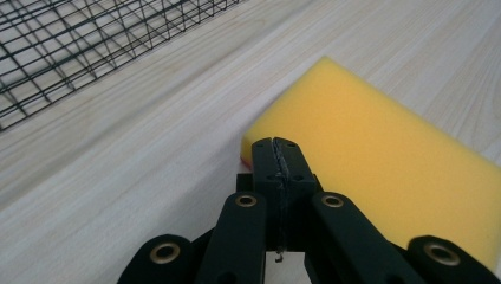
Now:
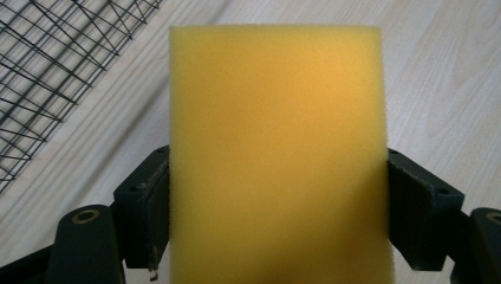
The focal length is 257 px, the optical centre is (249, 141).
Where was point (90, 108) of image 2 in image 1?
[193, 38]
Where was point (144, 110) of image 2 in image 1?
[238, 49]
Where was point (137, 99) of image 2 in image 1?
[233, 41]
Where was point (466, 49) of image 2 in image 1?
out of view
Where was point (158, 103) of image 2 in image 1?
[251, 47]
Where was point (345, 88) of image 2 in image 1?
out of view
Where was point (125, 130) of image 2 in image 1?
[219, 59]
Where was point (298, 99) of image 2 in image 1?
out of view
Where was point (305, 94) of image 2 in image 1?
out of view
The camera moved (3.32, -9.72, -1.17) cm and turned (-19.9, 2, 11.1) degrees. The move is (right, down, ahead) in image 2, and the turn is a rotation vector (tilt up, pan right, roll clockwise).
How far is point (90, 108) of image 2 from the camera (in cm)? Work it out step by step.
In image 1: (193, 38)
Lens distortion: small
Without the rotation = (193, 38) rotated by (19.9, -2, -11.1) degrees = (136, -71)
Parallax in y = -71 − 108 = -179 px
Pixels from centre = -71 − 141 = -212 px
Depth = (focal length × move down − pixels from centre × move ahead) / parallax = (257 × (-9.72) − (-212) × (-1.17)) / (-179) = (-2498.04 − 248.04) / (-179) = -2746.08 / (-179) = 15.3 cm
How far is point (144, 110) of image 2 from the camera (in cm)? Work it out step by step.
In image 1: (238, 49)
Lens distortion: small
Without the rotation = (238, 49) rotated by (19.9, -2, -11.1) degrees = (194, -65)
Parallax in y = -65 − 110 = -175 px
Pixels from centre = -65 − 141 = -206 px
Depth = (focal length × move down − pixels from centre × move ahead) / parallax = (257 × (-9.72) − (-206) × (-1.17)) / (-175) = (-2498.04 − 241.02) / (-175) = -2739.06 / (-175) = 15.7 cm
